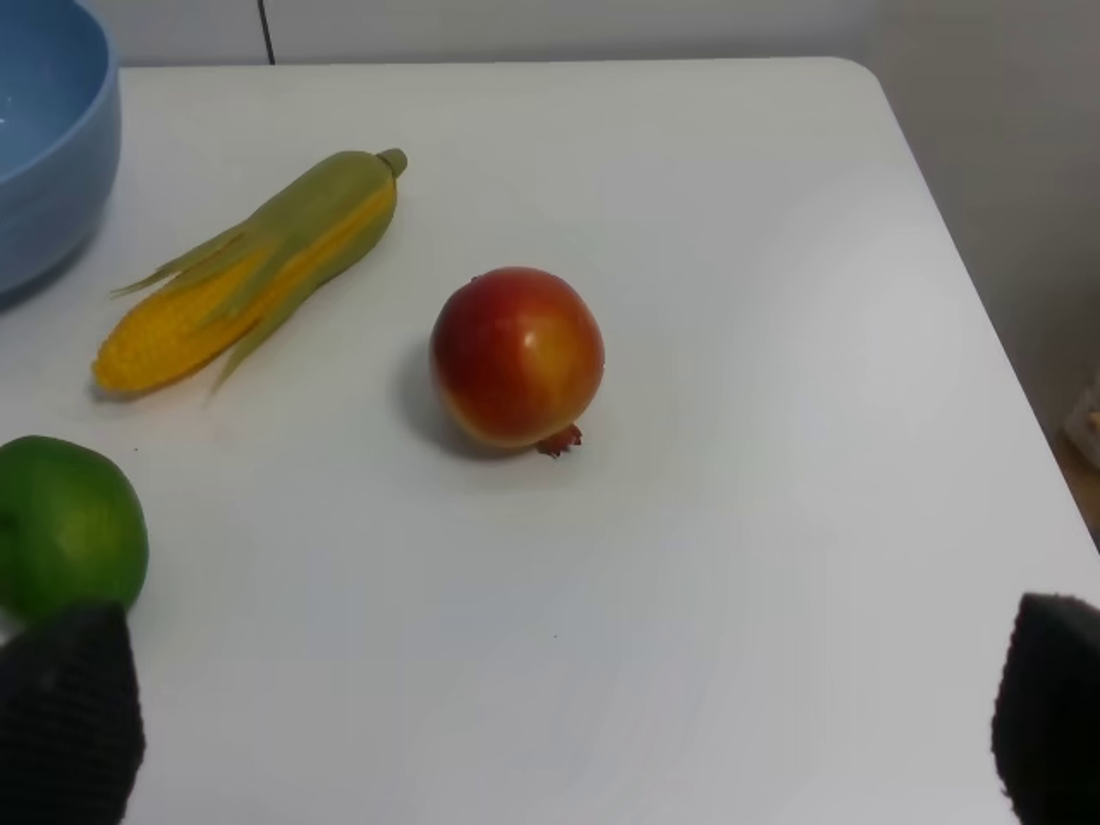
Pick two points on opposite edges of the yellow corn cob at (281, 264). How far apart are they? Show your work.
True size ≈ 17.4 cm
Endpoints: (98, 382), (395, 193)
Apparent size = √((395 − 98)² + (382 − 193)²) = 352 px
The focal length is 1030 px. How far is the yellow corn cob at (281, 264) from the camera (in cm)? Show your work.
Distance = focal length × true size / apparent size = 1030 × 17.4 / 352 = 50.9 cm
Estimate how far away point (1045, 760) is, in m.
0.113
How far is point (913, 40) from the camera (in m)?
0.698
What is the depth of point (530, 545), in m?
0.441
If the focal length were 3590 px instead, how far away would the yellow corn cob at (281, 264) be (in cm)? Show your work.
Distance = focal length × true size / apparent size = 3590 × 17.4 / 352 = 177.5 cm
